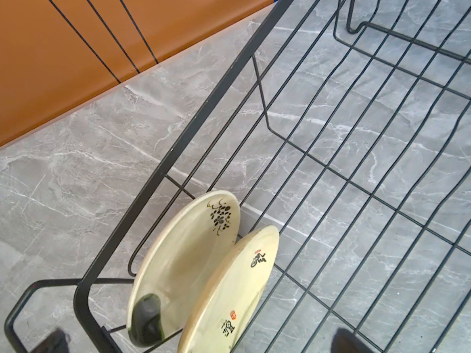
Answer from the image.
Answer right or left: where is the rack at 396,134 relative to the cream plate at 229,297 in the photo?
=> right
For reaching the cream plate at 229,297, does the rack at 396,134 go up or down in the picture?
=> down
